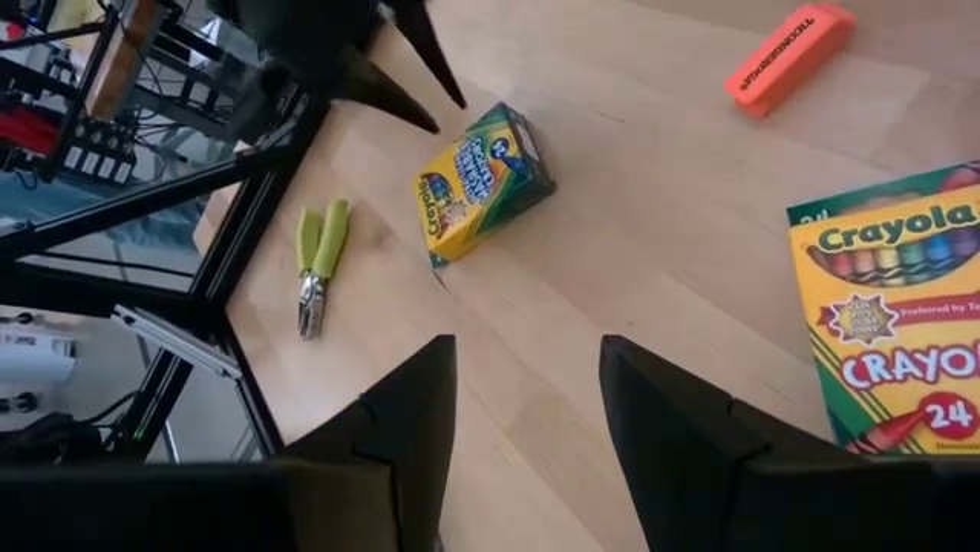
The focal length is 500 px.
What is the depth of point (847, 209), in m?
0.231
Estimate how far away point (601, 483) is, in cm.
27.7
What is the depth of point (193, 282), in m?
0.626
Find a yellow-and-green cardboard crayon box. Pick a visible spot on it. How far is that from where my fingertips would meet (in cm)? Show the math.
Where the fingertips would meet: pixel (535, 357), depth ≈ 10.9 cm
Yellow-and-green cardboard crayon box: pixel (484, 181), depth ≈ 34.9 cm
Forward = object depth - fingertip depth = 34.9 - 10.9 = 24.0 cm
Right of the fingertips ≈ -1.3 cm
Down from the fingertips ≈ -8.3 cm
Total distance = sqrt(forward^2 + right^2 + down^2) = sqrt(24.0^2 + (-1.3)^2 + (-8.3)^2) = 25.4 cm
